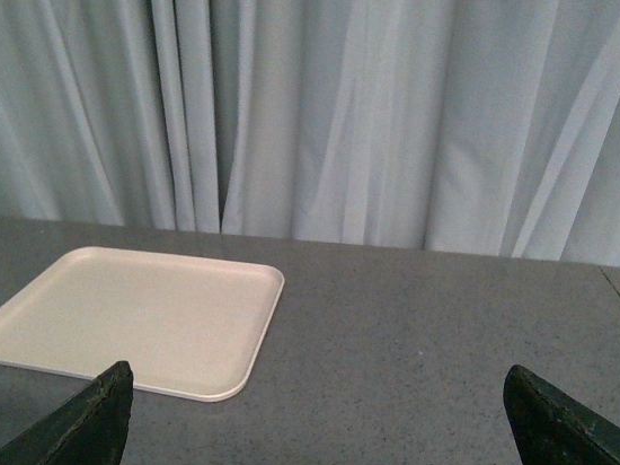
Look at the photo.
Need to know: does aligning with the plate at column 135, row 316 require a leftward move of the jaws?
Yes

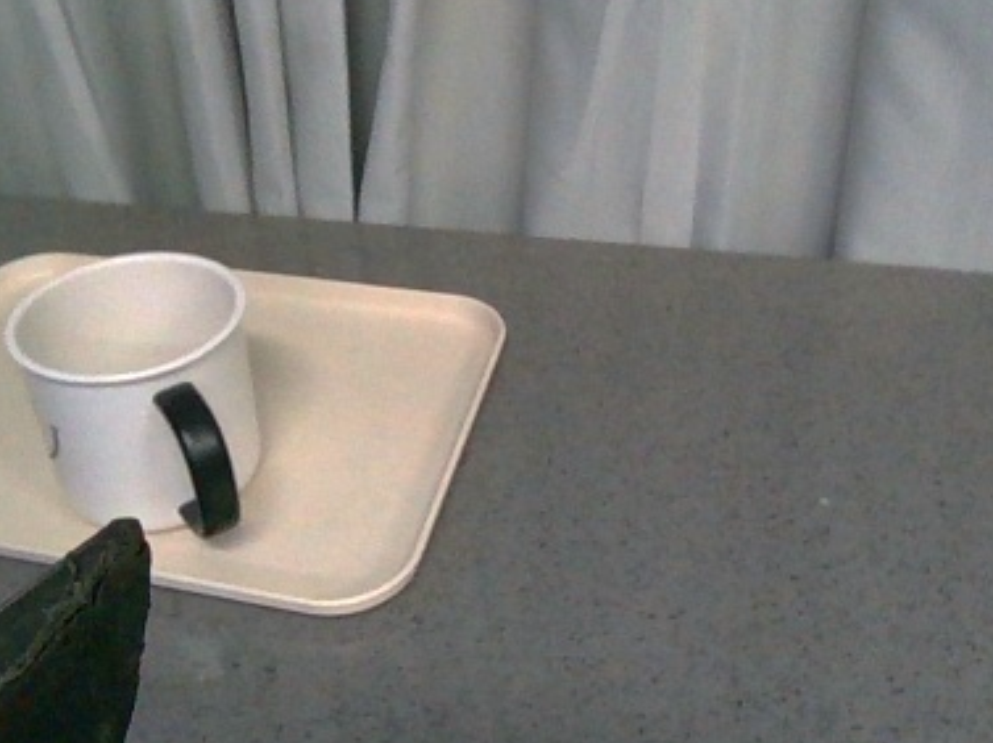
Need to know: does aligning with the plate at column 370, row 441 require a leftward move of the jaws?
Yes

